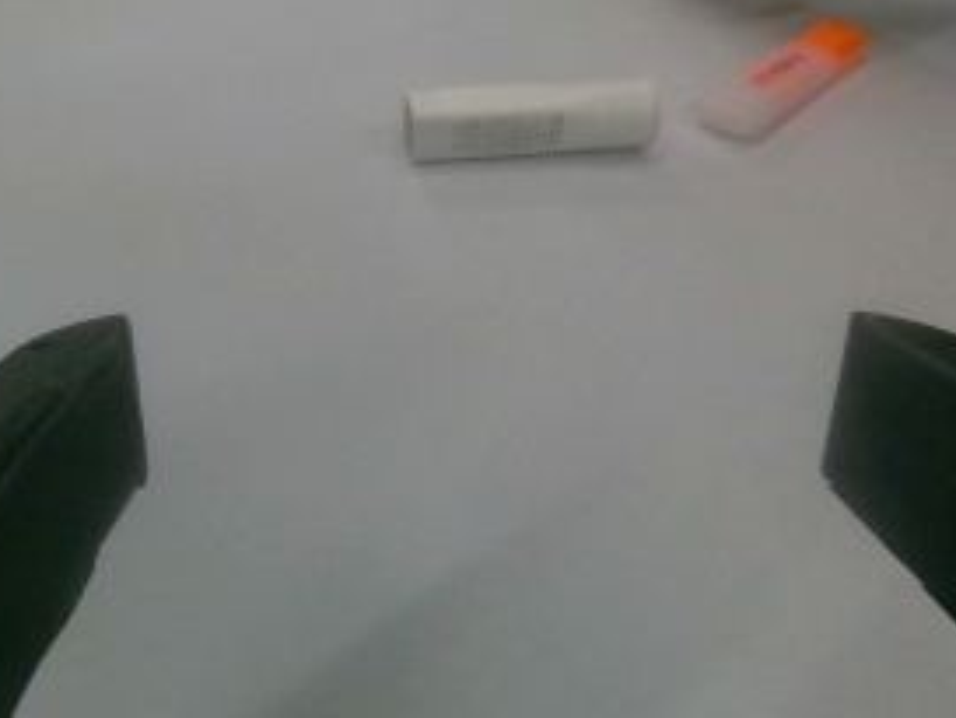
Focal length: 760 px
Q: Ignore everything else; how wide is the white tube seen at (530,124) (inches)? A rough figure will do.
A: My estimate is 1 in.
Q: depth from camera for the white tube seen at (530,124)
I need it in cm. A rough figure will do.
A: The white tube seen at (530,124) sits about 26 cm away.
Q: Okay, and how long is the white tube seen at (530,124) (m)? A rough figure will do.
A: Estimated 0.09 m.
